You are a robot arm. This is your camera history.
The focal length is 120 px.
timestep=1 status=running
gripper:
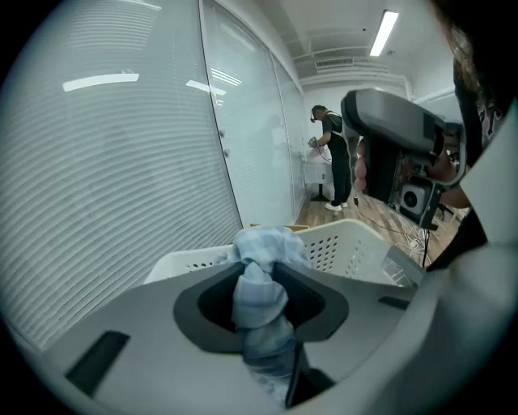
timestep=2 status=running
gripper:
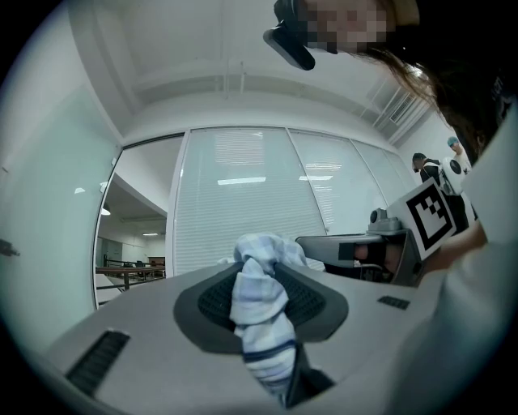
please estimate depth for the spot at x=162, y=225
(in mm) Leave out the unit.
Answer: 4790
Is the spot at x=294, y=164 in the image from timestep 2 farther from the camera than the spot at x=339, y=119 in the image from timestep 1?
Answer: No
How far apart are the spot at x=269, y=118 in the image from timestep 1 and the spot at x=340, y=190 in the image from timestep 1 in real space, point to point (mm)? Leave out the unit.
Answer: 1603
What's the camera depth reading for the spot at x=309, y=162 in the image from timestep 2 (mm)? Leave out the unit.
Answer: 1108
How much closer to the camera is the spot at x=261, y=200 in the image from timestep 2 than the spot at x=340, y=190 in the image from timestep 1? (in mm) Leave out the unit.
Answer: 918
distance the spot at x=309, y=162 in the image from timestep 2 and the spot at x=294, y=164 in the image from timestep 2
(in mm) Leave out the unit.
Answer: 190
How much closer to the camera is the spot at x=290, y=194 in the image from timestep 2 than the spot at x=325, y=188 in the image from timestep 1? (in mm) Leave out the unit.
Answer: 1496
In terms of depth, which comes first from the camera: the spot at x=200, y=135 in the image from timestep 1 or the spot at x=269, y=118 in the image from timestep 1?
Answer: spot at x=200, y=135 in the image from timestep 1
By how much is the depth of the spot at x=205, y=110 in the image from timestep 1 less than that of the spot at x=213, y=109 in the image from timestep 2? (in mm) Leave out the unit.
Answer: 803
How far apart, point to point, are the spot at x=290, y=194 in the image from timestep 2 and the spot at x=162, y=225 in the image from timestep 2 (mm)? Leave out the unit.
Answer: 6141
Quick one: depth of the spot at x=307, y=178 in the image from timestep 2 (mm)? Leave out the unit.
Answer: 1017
